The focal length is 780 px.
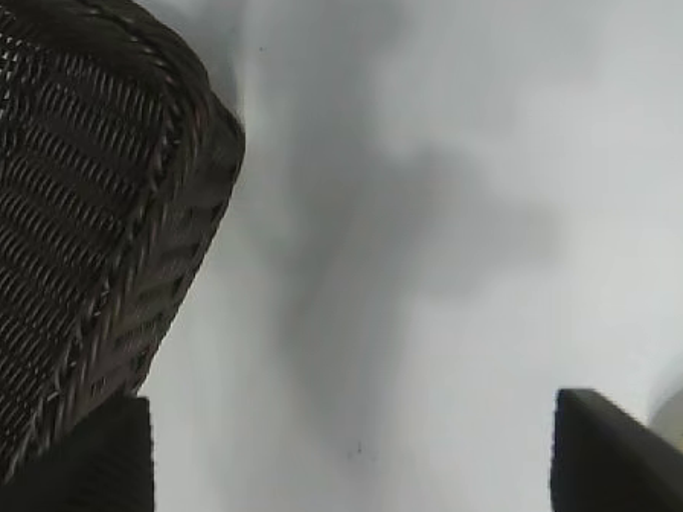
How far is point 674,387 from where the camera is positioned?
0.283 meters

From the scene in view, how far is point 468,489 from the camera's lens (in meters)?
0.307

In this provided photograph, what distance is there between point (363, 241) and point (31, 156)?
6.75 inches

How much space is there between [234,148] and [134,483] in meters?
0.228

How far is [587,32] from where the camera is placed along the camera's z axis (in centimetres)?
30.3

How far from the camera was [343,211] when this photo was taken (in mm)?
334

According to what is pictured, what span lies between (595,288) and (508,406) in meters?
0.056

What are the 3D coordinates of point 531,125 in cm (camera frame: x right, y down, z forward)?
(7.5, -5.1, 30.8)

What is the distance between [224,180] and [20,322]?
0.132 metres

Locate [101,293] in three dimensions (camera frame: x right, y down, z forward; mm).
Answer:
(-78, 12, 254)

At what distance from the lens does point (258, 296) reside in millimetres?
346

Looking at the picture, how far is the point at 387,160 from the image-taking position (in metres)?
0.328

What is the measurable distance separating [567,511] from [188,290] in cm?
26.8

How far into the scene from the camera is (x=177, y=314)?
363mm

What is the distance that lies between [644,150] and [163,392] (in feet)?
0.752

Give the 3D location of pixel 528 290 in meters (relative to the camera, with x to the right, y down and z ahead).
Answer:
(0.072, 0.013, 0.304)

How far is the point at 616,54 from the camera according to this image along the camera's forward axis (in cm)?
29.8

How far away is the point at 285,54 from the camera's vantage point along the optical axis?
1.146 feet
